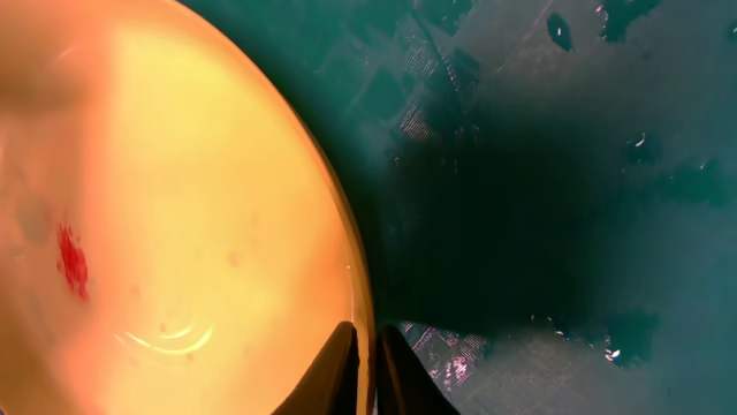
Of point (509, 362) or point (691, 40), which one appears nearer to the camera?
point (691, 40)

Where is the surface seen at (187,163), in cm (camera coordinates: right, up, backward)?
(-5.6, 1.4, -11.8)

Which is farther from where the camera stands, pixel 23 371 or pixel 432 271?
pixel 23 371

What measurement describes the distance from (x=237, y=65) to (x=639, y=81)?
0.10m

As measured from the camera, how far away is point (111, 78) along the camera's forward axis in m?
0.12

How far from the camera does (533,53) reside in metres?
0.09

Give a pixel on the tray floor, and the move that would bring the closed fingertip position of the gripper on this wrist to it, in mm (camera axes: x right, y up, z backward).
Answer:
(554, 173), offset (45, 43, 7)

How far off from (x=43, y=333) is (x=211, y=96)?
13.2 centimetres

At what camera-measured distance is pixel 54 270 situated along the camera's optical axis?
147 millimetres

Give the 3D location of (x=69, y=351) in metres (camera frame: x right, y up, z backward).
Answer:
(-0.121, -0.059, -0.152)

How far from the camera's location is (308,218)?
108mm

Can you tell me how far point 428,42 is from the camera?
0.301ft

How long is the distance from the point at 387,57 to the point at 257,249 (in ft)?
0.22

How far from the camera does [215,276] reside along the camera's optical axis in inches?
4.80

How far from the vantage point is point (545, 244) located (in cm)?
9.2

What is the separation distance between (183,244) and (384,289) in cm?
6.9

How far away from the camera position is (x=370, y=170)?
10.3 centimetres

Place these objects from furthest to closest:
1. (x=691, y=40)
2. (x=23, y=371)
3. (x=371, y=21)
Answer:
(x=23, y=371) > (x=371, y=21) > (x=691, y=40)
